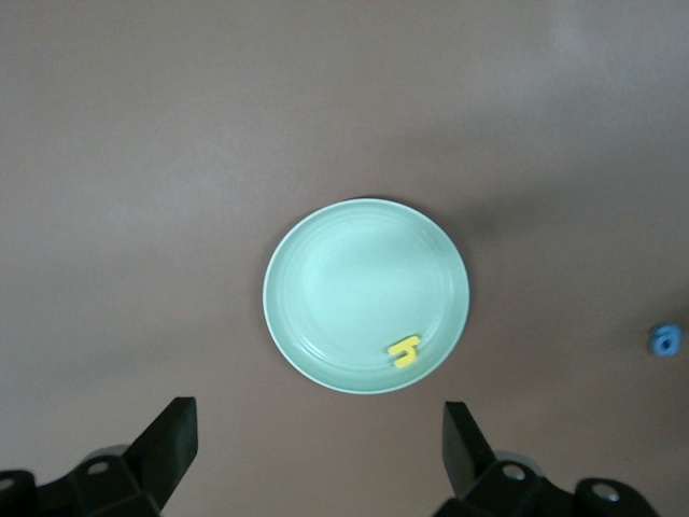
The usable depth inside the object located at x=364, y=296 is 2.2 cm.
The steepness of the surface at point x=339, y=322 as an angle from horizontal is 1 deg.
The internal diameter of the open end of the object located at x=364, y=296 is 19.0 cm.
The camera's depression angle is 77 deg.
